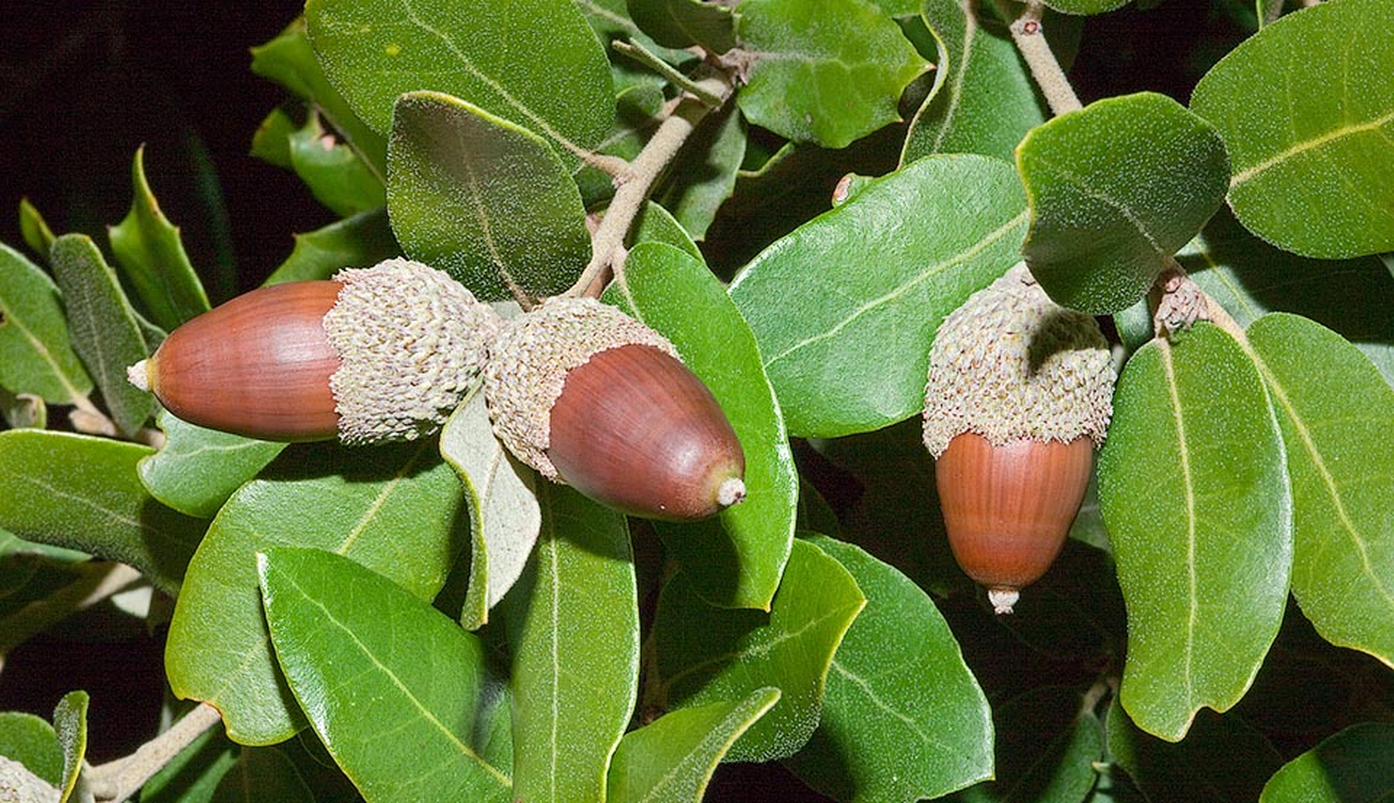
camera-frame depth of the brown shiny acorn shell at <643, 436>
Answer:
0.177 meters from the camera.
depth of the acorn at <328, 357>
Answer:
0.191 meters from the camera.
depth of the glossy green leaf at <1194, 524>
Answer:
0.190 meters from the camera.
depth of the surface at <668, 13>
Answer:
0.219 meters from the camera.
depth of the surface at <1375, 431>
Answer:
0.187 meters from the camera.
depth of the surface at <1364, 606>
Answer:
0.186 meters from the camera.
